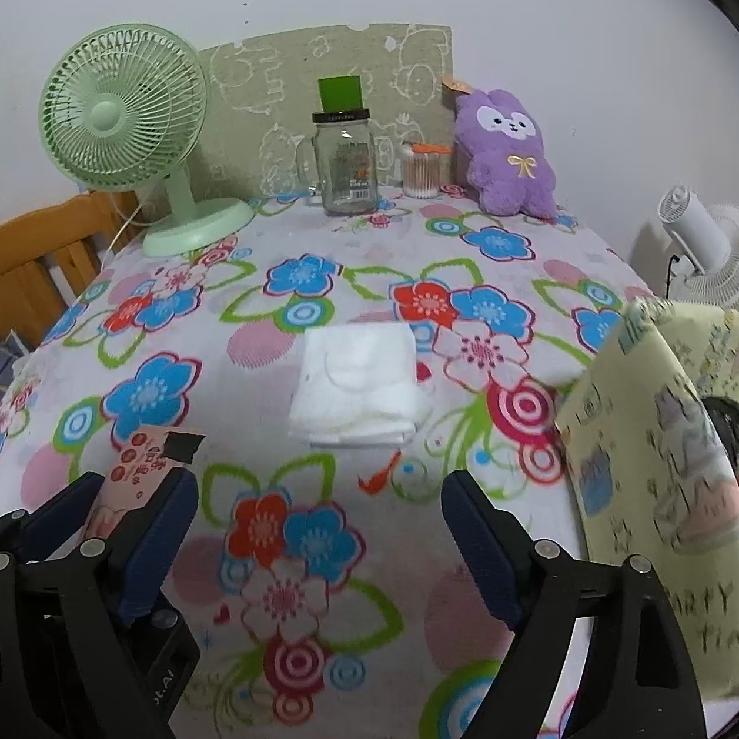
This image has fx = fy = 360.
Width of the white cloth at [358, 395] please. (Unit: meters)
0.067 meters or so.
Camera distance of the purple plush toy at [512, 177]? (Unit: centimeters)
Somewhere near 36.4 centimeters.
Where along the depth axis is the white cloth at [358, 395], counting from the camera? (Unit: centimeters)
18.8 centimeters, roughly.
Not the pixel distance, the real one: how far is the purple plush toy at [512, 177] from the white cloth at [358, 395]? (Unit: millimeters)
392 millimeters or so.
